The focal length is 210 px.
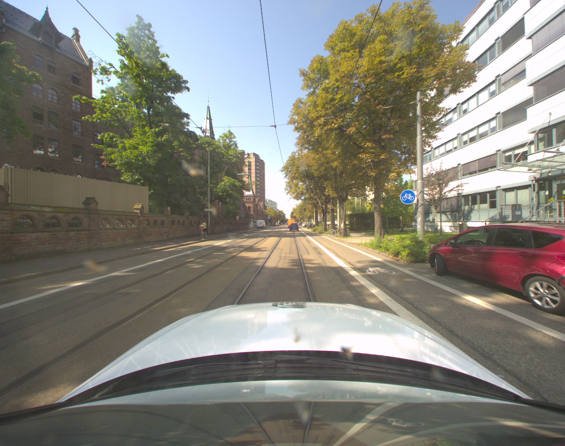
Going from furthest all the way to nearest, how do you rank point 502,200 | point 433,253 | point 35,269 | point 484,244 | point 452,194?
point 452,194 → point 502,200 → point 35,269 → point 433,253 → point 484,244

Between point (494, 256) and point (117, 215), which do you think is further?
point (117, 215)

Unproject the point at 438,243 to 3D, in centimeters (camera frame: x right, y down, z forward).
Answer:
(457, 64, 635)

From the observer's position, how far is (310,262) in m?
8.00

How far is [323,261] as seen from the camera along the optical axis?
27.6 ft

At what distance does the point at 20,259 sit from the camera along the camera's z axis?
829 cm

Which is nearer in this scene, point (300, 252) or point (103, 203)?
point (300, 252)

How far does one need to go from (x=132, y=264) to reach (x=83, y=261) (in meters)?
2.55

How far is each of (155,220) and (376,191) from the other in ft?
53.9

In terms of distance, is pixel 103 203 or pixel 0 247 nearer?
pixel 0 247

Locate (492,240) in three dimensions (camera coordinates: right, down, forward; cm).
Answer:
(451, 41, 462)

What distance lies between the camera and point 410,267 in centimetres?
729

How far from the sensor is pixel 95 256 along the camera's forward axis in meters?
9.97

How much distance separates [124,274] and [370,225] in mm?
34062

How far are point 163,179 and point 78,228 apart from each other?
34.6 feet

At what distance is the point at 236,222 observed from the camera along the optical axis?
41705 mm

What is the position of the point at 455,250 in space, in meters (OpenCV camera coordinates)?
(4.48, 0.76, 5.59)

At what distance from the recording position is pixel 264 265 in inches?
295

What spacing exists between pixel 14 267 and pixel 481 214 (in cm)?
3002

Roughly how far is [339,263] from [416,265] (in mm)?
2676

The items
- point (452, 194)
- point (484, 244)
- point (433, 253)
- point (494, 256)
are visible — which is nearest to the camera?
point (494, 256)

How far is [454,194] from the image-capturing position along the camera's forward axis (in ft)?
73.2

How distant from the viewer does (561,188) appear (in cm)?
1335
